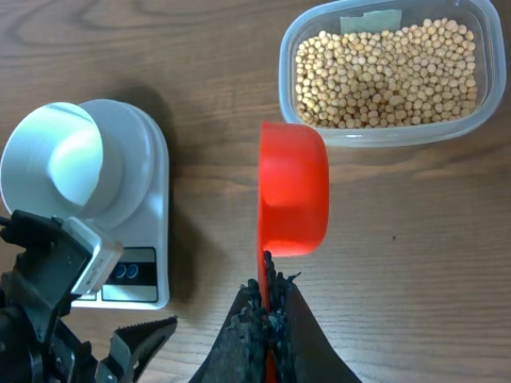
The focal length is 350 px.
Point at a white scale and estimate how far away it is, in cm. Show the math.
Pixel: (150, 230)
Edges: (3, 204), (169, 204)
Span in pixels = 169 - 3 = 166 px
Actual span ≈ 15.3 cm
Depth = focal length · actual span / span in pixels = 350 · 15.3 / 166 = 32.3 cm
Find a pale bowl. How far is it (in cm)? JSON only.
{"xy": [71, 160], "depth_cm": 36.4}
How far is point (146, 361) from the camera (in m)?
0.282
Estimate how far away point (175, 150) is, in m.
0.378
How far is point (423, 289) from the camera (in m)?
0.292
